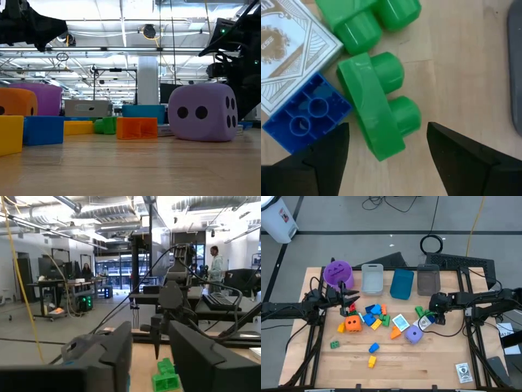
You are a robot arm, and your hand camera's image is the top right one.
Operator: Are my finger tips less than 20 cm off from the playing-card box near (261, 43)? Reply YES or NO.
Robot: YES
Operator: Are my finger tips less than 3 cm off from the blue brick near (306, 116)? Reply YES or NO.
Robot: NO
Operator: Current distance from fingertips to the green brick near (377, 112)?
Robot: My estimate: 0.015 m.
